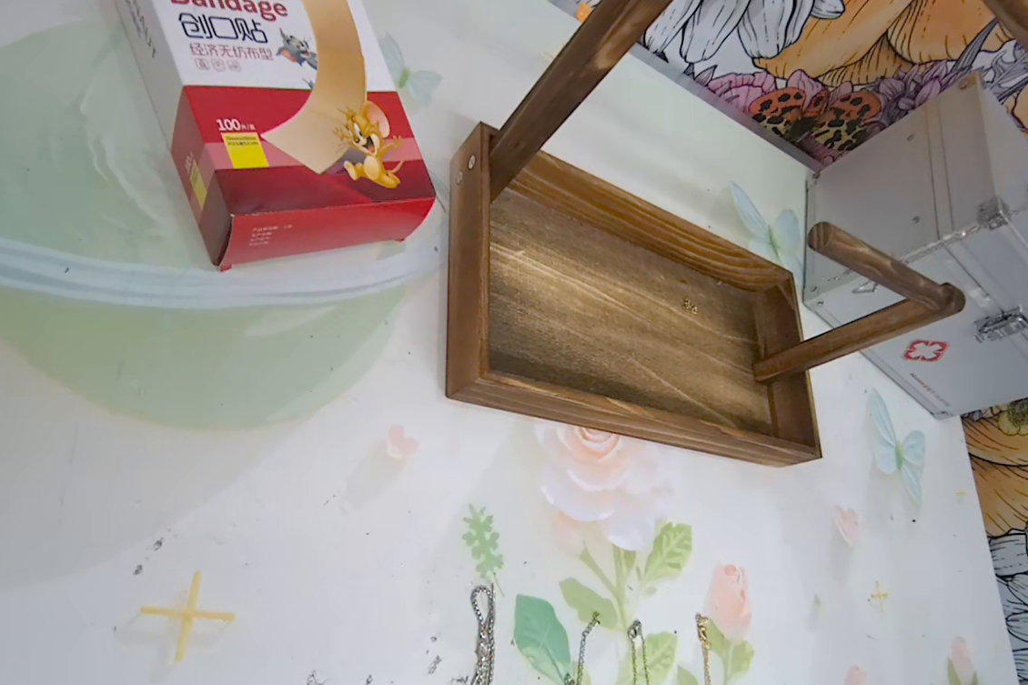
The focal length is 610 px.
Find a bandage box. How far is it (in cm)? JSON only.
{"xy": [270, 85], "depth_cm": 27.8}
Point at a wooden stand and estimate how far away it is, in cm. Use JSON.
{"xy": [621, 324], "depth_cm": 43.1}
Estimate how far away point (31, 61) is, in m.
0.267
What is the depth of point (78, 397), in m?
0.246
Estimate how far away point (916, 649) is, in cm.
54.8
